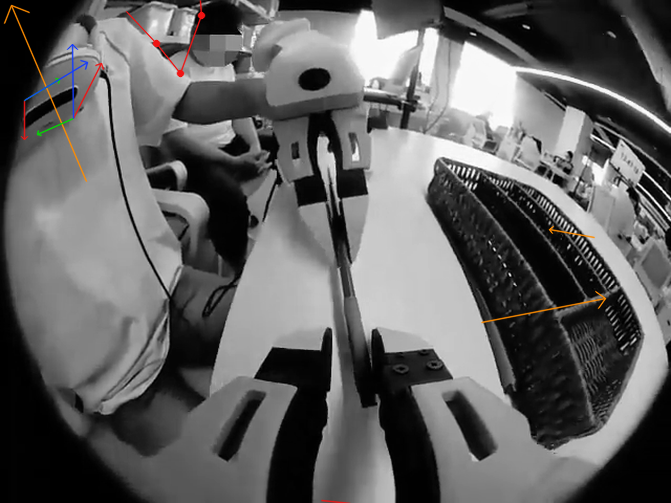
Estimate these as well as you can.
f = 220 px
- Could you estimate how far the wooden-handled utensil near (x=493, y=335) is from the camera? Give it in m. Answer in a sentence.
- That's 0.124m.
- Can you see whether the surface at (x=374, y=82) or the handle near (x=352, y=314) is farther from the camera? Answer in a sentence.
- It would be the surface at (x=374, y=82).
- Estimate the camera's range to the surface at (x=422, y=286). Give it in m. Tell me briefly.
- Close to 0.164m.
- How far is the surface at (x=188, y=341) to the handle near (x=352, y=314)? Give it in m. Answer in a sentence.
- My estimate is 0.315m.
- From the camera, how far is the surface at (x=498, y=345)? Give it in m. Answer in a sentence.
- I'd say 0.116m.
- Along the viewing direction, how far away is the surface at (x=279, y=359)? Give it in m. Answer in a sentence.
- I'd say 0.074m.
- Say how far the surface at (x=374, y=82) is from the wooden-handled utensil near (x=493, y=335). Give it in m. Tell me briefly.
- roughly 2.583m
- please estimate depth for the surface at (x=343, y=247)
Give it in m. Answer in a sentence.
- That's 0.167m.
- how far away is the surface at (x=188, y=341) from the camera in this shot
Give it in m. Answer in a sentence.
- I'd estimate 0.256m.
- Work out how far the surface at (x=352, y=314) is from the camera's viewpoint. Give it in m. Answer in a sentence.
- The camera is 0.124m from the surface at (x=352, y=314).
